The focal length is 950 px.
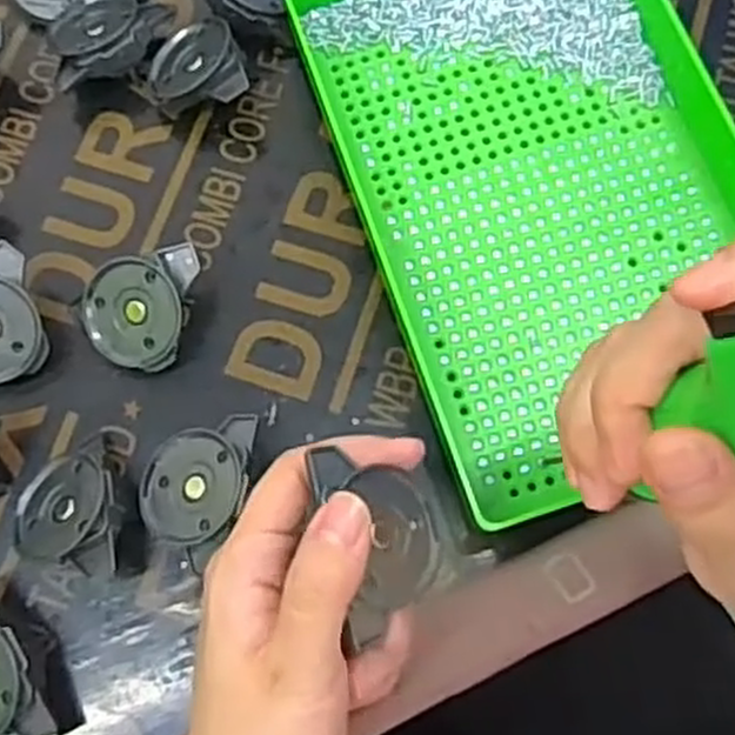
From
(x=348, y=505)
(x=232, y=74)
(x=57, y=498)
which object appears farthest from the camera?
(x=232, y=74)

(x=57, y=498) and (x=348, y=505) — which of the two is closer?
(x=348, y=505)

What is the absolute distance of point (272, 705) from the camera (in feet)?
0.919

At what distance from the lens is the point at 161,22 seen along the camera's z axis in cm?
41.7

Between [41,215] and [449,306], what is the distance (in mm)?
181

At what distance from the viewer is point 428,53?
408 mm

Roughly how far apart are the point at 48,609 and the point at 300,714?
13.0 cm

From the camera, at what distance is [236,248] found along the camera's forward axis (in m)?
0.400

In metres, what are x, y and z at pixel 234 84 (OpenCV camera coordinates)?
(-0.056, -0.119, 0.391)

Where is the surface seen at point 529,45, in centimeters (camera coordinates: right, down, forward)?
(7.0, -13.9, 40.5)

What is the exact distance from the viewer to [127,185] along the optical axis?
0.409 m

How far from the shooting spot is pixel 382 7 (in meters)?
0.410

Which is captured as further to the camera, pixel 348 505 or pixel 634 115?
pixel 634 115

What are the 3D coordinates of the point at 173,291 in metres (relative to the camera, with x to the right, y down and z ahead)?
(-0.077, -0.030, 0.370)

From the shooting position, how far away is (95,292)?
1.227 feet

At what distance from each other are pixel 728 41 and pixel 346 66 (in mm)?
172

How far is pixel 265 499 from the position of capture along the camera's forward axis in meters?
0.307

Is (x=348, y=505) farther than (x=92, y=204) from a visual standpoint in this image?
No

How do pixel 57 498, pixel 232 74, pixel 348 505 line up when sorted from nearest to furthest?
pixel 348 505
pixel 57 498
pixel 232 74

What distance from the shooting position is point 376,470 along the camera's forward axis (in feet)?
1.006

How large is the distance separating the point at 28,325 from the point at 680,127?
280mm

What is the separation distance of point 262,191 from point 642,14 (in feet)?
0.588
